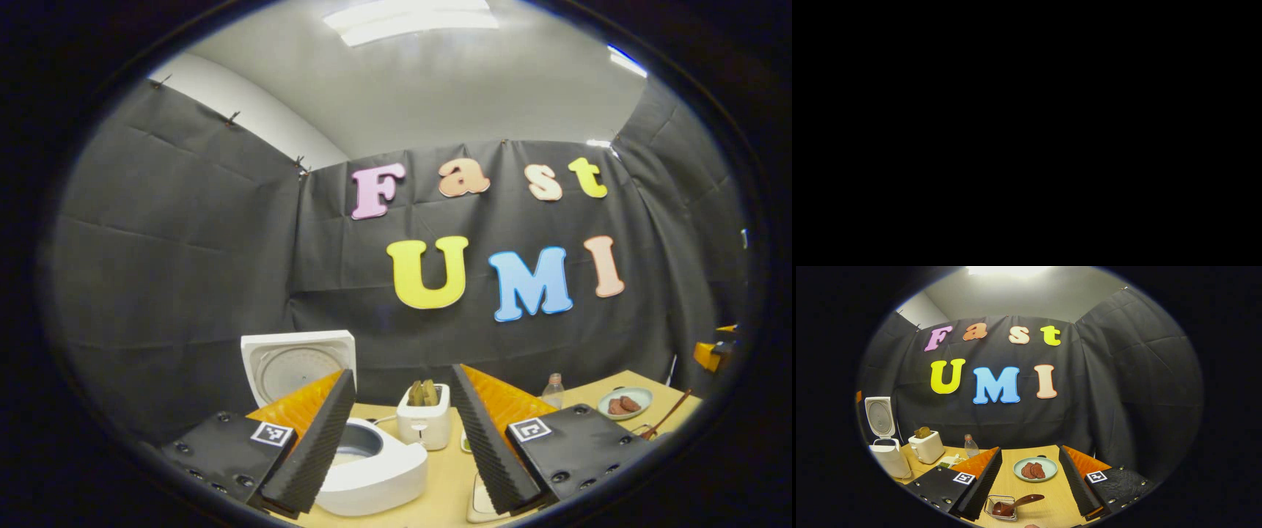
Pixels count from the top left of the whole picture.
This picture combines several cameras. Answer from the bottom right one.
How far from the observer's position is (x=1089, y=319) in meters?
0.79

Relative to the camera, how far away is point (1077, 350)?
0.91 metres

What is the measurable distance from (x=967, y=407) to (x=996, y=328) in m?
0.82

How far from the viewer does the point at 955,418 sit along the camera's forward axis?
747 mm

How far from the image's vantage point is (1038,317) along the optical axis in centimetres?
92.8

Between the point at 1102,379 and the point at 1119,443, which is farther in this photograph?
the point at 1102,379

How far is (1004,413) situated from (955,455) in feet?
1.59

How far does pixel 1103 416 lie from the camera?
68.5 cm

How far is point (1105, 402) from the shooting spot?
68.9cm

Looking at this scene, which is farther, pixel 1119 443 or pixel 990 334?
pixel 990 334

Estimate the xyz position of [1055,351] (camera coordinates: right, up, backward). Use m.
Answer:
(0.220, 0.466, -0.909)

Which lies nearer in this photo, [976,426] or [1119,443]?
[1119,443]

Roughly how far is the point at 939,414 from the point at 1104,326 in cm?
158.3

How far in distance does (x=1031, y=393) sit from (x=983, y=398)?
1.164 feet

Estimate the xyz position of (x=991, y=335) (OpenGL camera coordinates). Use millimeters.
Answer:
(-326, 624, -827)

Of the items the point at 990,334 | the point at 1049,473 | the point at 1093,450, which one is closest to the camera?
the point at 1049,473

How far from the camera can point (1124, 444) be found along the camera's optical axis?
49.4 centimetres

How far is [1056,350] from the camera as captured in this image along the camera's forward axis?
0.91 metres

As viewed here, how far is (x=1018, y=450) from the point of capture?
26.24 inches

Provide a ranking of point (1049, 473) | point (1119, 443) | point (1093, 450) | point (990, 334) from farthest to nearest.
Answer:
point (990, 334) → point (1093, 450) → point (1119, 443) → point (1049, 473)

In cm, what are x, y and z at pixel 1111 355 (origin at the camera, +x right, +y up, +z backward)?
(59.6, 36.2, -65.2)

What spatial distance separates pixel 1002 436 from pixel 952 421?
0.42 metres

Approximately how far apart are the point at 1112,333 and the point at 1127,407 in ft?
2.08
